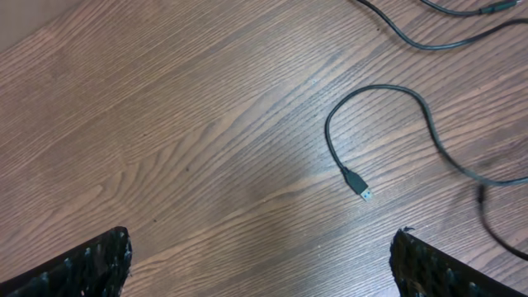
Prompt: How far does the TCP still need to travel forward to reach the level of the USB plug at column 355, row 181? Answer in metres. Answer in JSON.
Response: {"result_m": 0.207}

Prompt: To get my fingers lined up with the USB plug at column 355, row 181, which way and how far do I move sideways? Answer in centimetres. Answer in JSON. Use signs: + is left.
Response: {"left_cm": -11.1}

